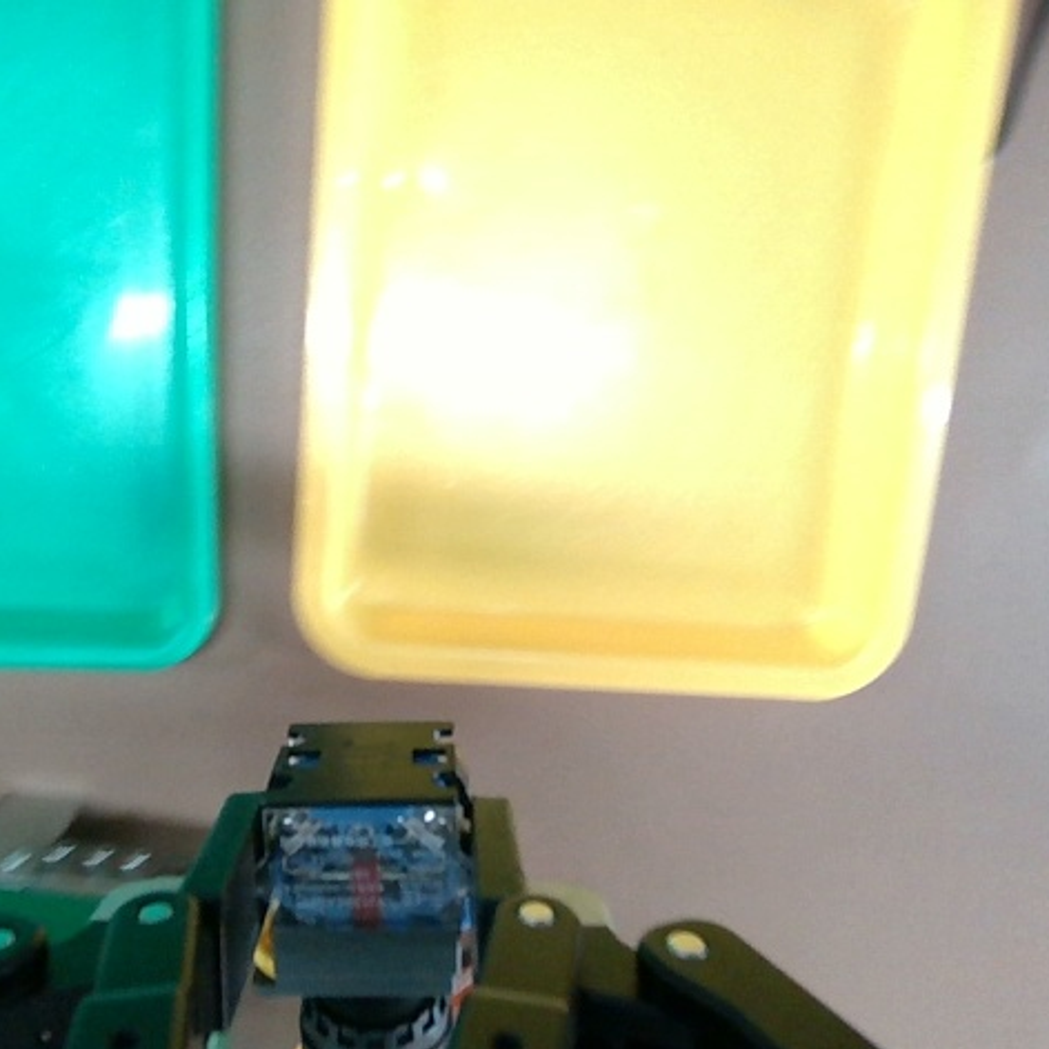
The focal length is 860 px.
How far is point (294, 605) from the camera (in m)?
0.381
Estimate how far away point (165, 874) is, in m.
0.340
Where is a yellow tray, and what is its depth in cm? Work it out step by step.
Position in the image: (643, 250)
Endpoints: (310, 320), (954, 351)
Size in pixels = √((954 − 310)² + (351 − 320)²) = 645 px
Real size ≈ 26.9 cm
Depth = focal length × real size / size in pixels = 860 × 26.9 / 645 = 35.9 cm
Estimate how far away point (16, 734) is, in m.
0.381
